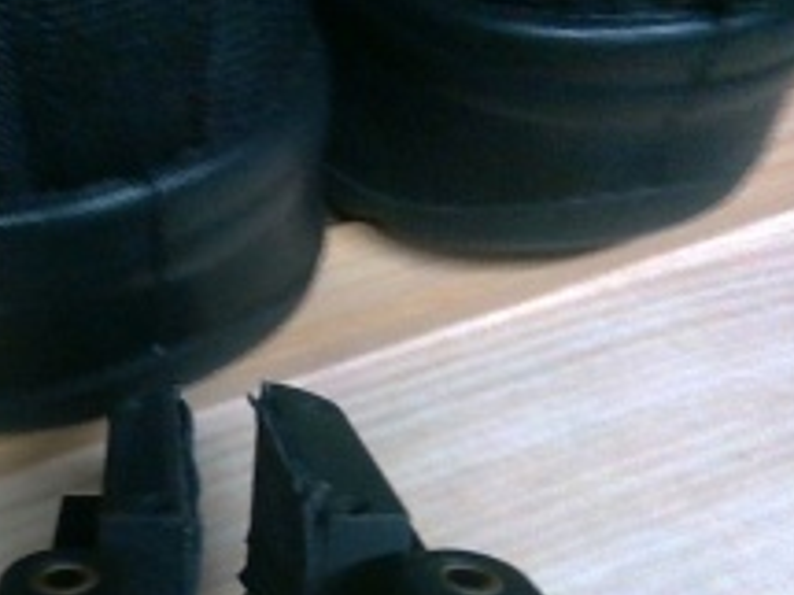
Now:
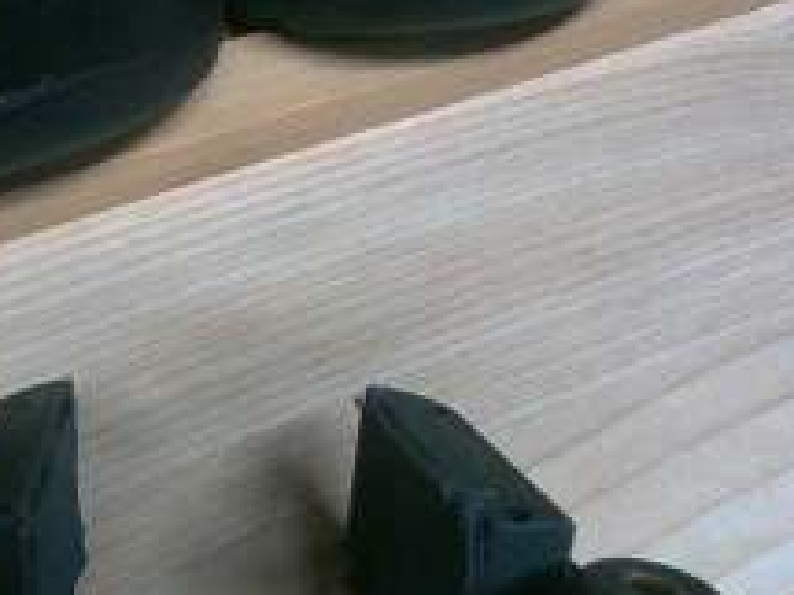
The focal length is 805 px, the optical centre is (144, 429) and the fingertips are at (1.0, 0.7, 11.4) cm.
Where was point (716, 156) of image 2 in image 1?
out of view
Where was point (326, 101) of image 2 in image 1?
[421, 306]
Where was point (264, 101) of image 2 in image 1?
[358, 309]
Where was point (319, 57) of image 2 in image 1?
[414, 256]
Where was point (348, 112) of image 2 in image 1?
[442, 312]
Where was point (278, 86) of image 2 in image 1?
[373, 291]
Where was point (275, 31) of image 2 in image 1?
[372, 225]
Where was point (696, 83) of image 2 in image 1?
out of view
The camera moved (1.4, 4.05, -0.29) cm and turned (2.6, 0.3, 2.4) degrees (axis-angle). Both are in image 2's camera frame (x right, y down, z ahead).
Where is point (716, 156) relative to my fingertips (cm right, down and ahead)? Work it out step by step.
Match in image 1: out of view, so can't triangulate
Depth ≈ 14.6 cm
Right of the camera = (x - centre x) * depth / focal length = (716 - 144) * 14.6 / 805 = 10.4 cm
Down from the camera = (y - centre y) * depth / focal length = (156 - 429) * 14.6 / 805 = -5.0 cm
From the fingertips = (right, down, depth) - fingertips = (10.4, -5.0, 14.6) - (1.0, 0.7, 11.4) = (9.4, -5.7, 3.2) cm
Between the fingers? no
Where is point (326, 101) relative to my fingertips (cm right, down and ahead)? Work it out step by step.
Match in image 1: (421, 306)
Lens distortion: small
With the camera's turn undone = (421, 306) rotated by (-2.6, -0.3, -2.4) degrees = (410, 332)
Disparity in y = 332 - 101 = 231 px
Pixels from centre = 332 - 429 = -97 px
Depth = (focal length * move down - pixels from centre * move ahead) / disparity = (805 * 4.05 - (-97) * (-0.29)) / 231 = (3260.25 - 28.13) / 231 = 3232.12 / 231 = 14.0 cm
Right of the camera = (x - centre x) * depth / focal length = (326 - 144) * 14.0 / 805 = 3.2 cm
Down from the camera = (y - centre y) * depth / focal length = (101 - 429) * 14.0 / 805 = -5.7 cm
From the fingertips = (right, down, depth) - fingertips = (3.2, -5.7, 14.0) - (1.0, 0.7, 11.4) = (2.2, -6.4, 2.6) cm
Between the fingers? no
